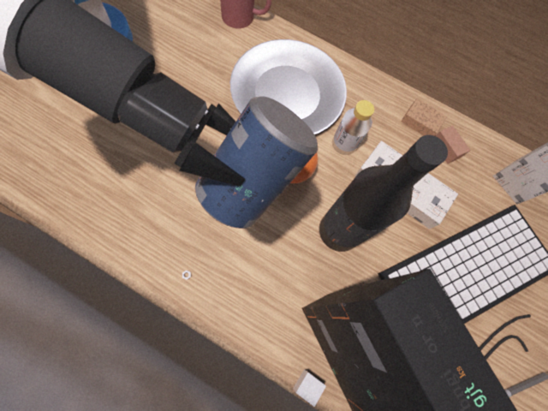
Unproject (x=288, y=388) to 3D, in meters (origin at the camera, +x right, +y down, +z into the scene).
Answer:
(0.023, 0.275, 0.497)

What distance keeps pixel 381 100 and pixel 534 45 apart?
5.073 feet

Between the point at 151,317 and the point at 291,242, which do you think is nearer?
the point at 291,242

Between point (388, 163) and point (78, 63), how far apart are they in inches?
19.44

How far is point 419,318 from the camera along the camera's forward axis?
23.4 cm

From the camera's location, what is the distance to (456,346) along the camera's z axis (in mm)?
230

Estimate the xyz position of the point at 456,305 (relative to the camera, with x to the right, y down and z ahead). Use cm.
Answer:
(29.9, 16.3, 54.0)

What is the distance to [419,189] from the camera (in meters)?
0.579

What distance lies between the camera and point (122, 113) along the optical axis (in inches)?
9.91

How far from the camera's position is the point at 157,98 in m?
0.265

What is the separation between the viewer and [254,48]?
0.663 m

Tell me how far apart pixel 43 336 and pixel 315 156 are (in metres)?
0.431

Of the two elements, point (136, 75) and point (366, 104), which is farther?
point (366, 104)

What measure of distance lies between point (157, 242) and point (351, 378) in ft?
1.167

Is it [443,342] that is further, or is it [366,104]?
[366,104]

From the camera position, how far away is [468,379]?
224mm

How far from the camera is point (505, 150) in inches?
26.14
